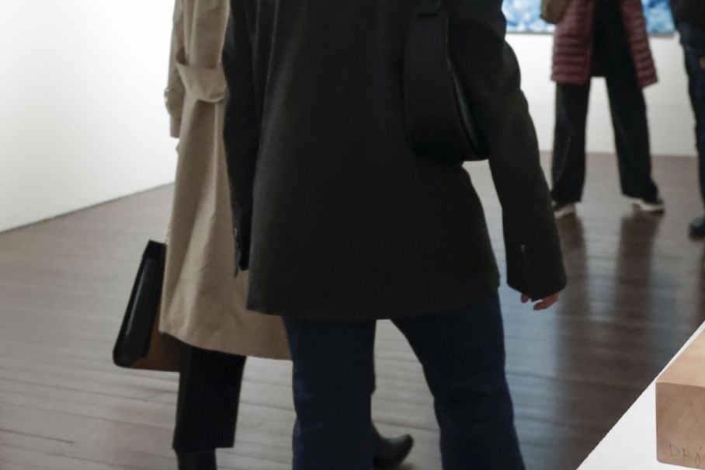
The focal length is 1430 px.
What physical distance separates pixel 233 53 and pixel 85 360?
8.36ft

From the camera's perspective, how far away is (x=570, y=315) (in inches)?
195

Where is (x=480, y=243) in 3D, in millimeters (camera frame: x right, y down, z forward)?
(183, 12, 2049)

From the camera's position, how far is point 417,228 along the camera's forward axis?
199cm

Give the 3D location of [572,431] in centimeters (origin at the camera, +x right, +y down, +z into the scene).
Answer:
(57, 51, 375)

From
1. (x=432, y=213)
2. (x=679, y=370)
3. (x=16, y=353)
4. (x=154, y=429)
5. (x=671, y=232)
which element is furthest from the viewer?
(x=671, y=232)

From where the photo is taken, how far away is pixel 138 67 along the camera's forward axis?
25.7ft

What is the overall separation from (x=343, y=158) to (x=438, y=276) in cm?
21

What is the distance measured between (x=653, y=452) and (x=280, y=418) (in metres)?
2.60

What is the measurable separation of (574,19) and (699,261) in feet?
4.53

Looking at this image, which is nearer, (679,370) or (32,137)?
(679,370)

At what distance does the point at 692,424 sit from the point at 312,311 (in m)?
0.77

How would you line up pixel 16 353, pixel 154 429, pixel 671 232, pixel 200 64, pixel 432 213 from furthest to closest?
pixel 671 232 → pixel 16 353 → pixel 154 429 → pixel 200 64 → pixel 432 213

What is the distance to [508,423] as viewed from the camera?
219 centimetres

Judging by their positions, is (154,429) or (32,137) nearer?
(154,429)

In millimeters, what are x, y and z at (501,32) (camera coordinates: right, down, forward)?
(209, -284, 1997)

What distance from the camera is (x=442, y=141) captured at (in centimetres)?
195

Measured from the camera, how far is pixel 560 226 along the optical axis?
21.2 feet

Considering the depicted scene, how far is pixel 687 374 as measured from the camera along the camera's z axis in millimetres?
1346

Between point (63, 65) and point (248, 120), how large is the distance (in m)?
5.27

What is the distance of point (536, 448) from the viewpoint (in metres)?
3.62

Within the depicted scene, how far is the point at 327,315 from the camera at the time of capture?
2.00m

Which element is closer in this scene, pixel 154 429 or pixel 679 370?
pixel 679 370
